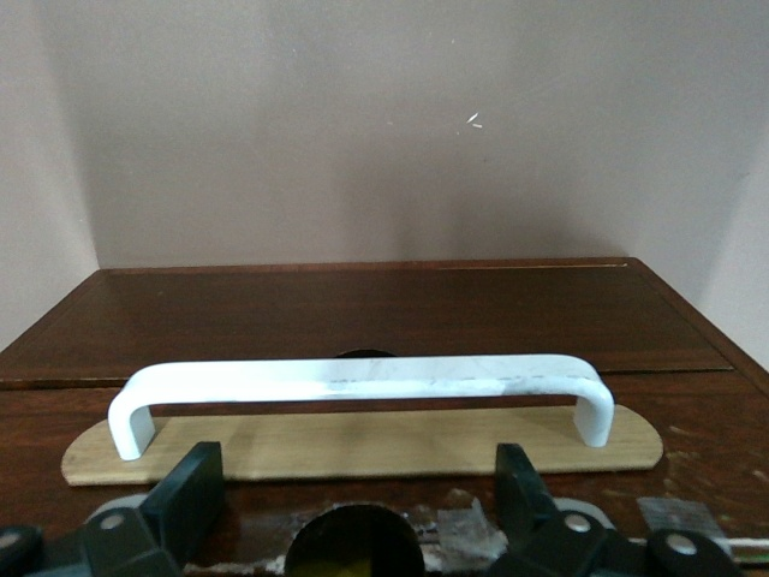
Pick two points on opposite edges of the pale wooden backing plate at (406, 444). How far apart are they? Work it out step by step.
Real size ≈ 21.1 cm
Edge pixels: (66, 452), (659, 436)
Size in the image = √((659 - 66)² + (452 - 436)²) = 593 px
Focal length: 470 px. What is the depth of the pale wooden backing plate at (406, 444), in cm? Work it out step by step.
Distance = focal length × real size / size in the image = 470 × 21.1 / 593 = 16.7 cm
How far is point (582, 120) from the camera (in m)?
0.263
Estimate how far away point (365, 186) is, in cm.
27.9
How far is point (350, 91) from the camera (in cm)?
25.3
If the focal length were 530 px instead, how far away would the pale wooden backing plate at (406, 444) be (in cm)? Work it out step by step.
Distance = focal length × real size / size in the image = 530 × 21.1 / 593 = 18.9 cm
